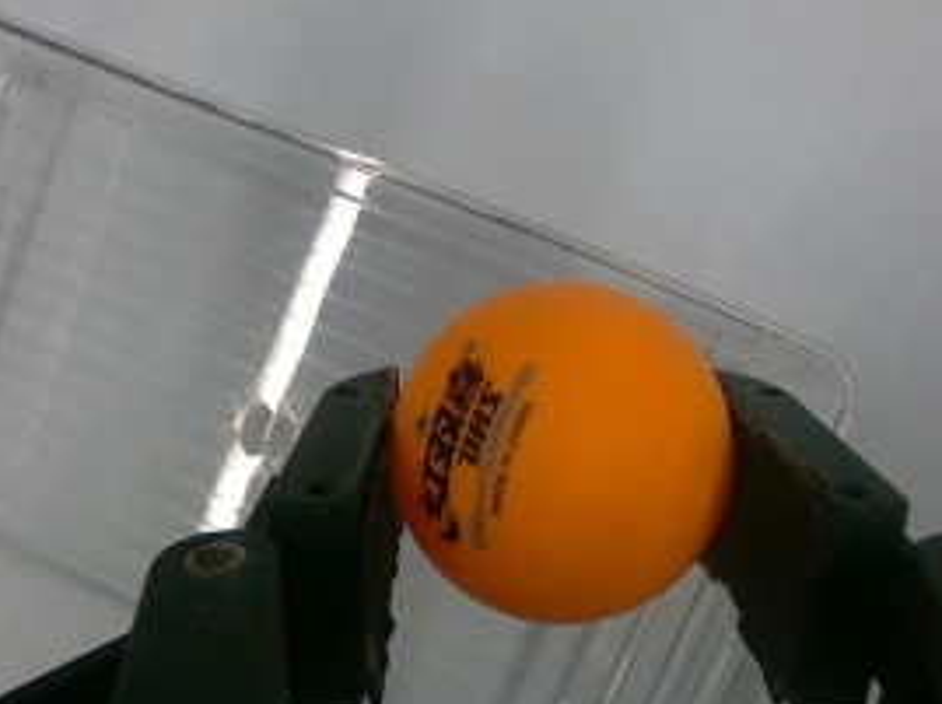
> The orange ball width? Answer in a sentence.
The breadth of the orange ball is about 0.037 meters.
> Camera distance of the orange ball? Answer in a sentence.
Along the camera's viewing axis, the orange ball is 0.074 meters out.
